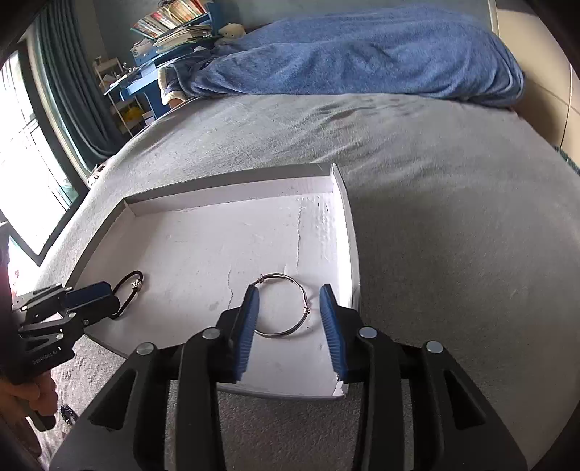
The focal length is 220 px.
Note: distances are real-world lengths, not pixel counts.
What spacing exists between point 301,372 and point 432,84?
2.438 feet

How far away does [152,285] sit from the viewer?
18.7 centimetres

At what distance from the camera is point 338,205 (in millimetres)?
187

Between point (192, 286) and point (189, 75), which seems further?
point (189, 75)

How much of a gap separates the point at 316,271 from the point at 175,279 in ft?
0.42

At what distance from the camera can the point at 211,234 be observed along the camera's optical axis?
217mm

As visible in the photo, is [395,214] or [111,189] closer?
[395,214]

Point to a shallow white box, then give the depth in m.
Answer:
(232, 194), 0.236 m

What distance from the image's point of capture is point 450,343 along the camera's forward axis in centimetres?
10.7

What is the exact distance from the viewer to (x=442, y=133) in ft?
0.95

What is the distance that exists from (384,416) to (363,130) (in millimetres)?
369

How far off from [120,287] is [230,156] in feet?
0.83

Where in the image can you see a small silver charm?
(138, 283)

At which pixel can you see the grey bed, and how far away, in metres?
[453,217], 0.175 metres

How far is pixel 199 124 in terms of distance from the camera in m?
0.52

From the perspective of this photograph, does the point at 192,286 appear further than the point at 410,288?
Yes

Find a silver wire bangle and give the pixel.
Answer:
(283, 308)

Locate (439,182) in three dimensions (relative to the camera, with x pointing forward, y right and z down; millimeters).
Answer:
(214, 181, -66)

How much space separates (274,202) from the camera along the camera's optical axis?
22.7 centimetres

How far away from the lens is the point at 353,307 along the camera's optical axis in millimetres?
107

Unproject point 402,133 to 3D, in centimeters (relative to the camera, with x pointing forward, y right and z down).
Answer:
(29.9, 18.8, -16.9)
